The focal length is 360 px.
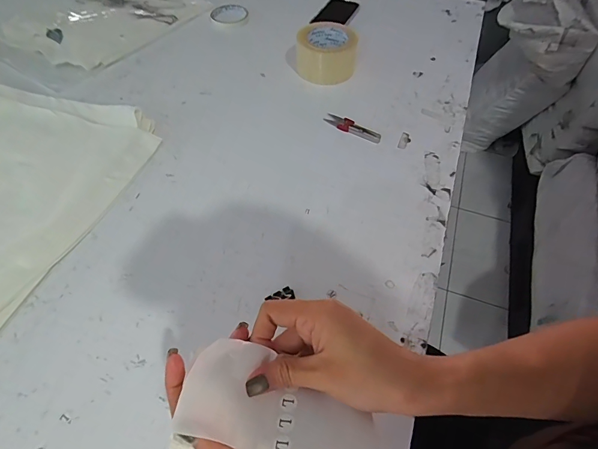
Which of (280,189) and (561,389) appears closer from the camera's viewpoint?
(561,389)

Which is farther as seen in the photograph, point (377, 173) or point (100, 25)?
point (100, 25)

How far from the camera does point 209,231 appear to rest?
48.6 centimetres

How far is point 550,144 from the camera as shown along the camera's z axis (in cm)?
135.4

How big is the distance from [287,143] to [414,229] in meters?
0.24

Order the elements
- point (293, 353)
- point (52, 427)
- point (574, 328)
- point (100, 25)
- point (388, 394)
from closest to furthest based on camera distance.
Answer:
1. point (388, 394)
2. point (293, 353)
3. point (574, 328)
4. point (52, 427)
5. point (100, 25)

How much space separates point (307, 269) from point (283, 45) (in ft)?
1.64

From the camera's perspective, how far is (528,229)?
141.2 cm

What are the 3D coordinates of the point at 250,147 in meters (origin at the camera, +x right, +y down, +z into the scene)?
(-0.076, -0.121, 0.575)

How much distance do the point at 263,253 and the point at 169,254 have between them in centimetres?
12.1

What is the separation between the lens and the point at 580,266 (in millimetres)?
995

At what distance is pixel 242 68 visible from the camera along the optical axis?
2.290 ft

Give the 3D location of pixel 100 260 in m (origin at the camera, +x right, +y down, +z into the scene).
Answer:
(-0.249, 0.046, 0.457)

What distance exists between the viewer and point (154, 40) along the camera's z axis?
28.33 inches

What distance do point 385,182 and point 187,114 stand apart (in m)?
0.35

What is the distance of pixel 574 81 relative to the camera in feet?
4.23

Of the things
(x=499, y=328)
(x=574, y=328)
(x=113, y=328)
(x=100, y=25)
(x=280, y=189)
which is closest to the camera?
(x=574, y=328)

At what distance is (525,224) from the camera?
1.42m

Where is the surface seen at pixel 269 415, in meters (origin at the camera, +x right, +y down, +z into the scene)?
(-0.020, 0.128, 0.244)

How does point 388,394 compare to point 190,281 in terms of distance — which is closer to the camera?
point 388,394

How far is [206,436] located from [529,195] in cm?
153.9

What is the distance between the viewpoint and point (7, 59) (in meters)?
0.68

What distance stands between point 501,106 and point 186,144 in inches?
54.39
